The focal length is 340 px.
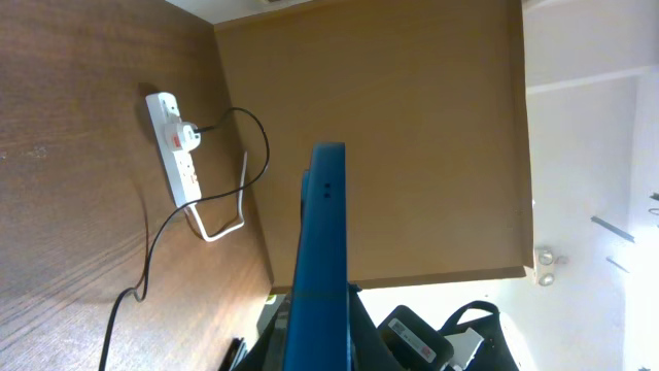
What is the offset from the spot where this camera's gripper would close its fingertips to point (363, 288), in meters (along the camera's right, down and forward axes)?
(0.106, 0.281, 0.940)

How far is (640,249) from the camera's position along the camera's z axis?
2146 millimetres

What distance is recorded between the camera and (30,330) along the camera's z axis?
328 millimetres

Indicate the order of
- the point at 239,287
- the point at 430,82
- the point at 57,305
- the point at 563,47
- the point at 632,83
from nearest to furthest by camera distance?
the point at 57,305 → the point at 239,287 → the point at 430,82 → the point at 563,47 → the point at 632,83

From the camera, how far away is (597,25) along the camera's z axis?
58.26 inches

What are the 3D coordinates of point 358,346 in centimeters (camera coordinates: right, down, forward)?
(0.6, 3.1, 6.4)

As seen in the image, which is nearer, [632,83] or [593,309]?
[632,83]

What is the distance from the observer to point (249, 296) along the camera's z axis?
88.4 cm

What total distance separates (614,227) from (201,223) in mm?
2441

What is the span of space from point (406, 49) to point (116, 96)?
67.7cm

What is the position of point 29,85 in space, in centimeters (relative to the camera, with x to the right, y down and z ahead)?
(-33.2, -11.2, 36.6)

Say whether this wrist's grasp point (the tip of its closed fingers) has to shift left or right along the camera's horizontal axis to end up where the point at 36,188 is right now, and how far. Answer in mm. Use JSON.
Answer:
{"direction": "left", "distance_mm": 315}

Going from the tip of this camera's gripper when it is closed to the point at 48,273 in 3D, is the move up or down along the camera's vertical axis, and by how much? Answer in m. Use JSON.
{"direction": "down", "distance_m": 0.060}

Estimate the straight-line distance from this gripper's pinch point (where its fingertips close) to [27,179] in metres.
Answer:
0.407

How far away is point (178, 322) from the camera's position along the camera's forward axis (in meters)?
0.566

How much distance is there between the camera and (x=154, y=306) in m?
0.513

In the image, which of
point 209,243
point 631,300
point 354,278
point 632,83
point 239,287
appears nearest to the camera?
point 209,243

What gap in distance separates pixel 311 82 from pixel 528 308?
236.9 centimetres

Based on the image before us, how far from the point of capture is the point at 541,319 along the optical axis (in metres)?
2.382

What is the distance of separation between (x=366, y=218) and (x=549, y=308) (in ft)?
6.989

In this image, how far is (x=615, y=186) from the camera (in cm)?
195.8

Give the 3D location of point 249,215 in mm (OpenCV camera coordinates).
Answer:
(-233, 86, 972)

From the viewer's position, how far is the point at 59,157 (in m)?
0.388

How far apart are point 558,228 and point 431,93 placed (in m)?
1.858

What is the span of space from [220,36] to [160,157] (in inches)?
19.89

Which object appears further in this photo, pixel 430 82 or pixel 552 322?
pixel 552 322

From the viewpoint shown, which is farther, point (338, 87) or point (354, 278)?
point (354, 278)
